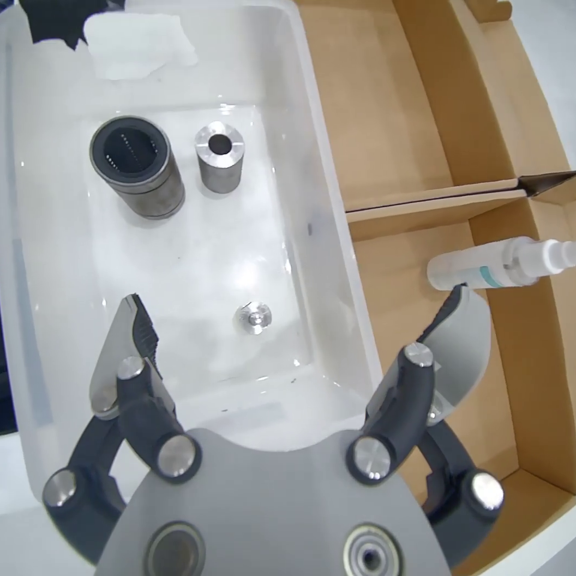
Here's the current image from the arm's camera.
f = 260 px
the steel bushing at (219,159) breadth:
3.4 centimetres
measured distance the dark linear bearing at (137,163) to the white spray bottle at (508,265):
30.6 centimetres
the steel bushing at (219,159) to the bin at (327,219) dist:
9.8 centimetres
